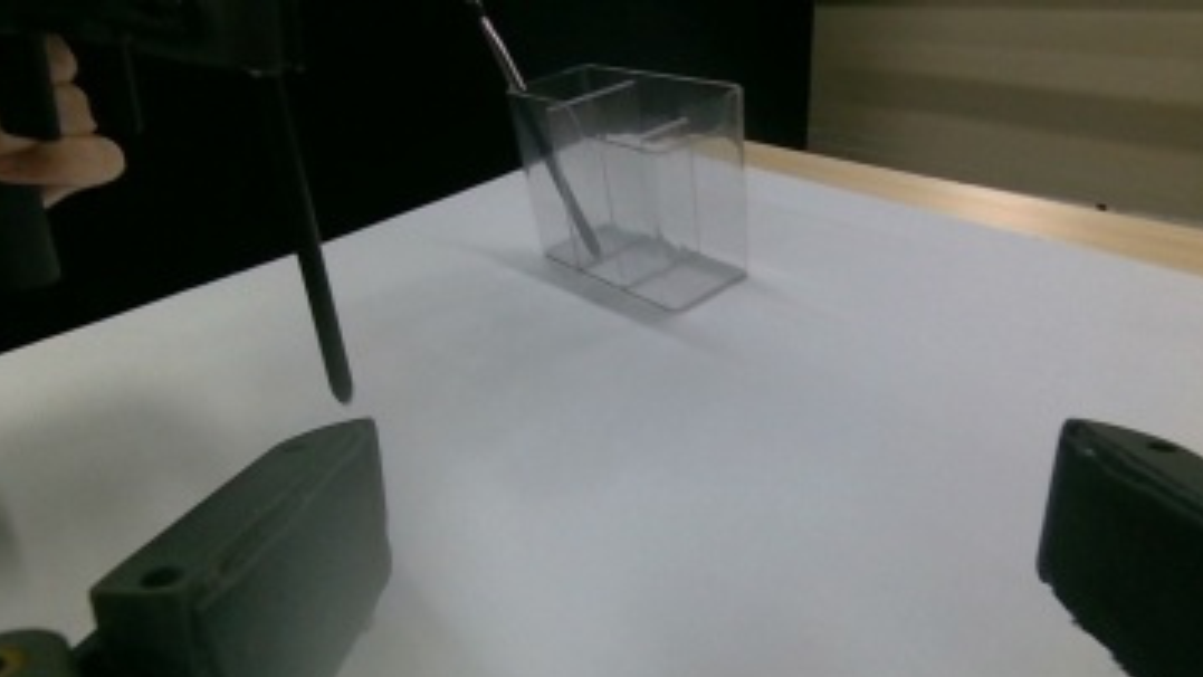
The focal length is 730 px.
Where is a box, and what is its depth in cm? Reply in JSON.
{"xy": [645, 175], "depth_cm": 34.1}
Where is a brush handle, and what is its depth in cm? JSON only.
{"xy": [309, 253], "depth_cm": 22.8}
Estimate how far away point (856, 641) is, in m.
0.212
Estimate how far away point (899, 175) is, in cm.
55.2
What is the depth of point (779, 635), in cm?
21.7
